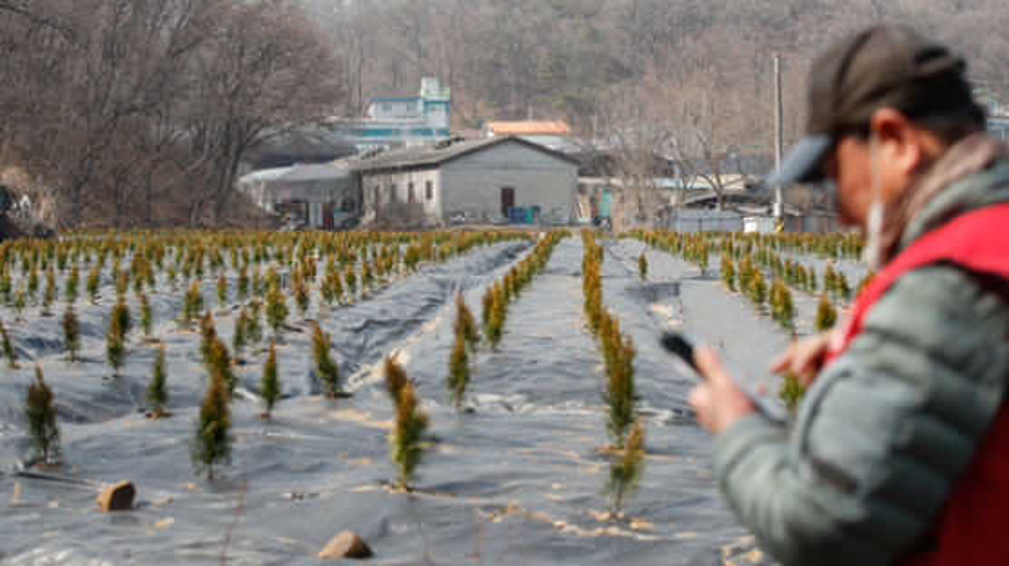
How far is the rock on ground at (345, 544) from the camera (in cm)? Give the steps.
Endpoints: (317, 553), (373, 554)
Real size ≈ 19.7 cm
Apparent size = √((373 - 317)² + (554 - 553)²) = 56 px
Focal length ≈ 1040 px
Depth = focal length · real size / apparent size = 1040 · 19.7 / 56 = 365.9 cm
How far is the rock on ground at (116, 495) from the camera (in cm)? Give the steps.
Endpoints: (97, 496), (136, 496)
Real size ≈ 16.0 cm
Apparent size = 136 - 97 = 39 px
Depth = focal length · real size / apparent size = 1040 · 16.0 / 39 = 426.7 cm
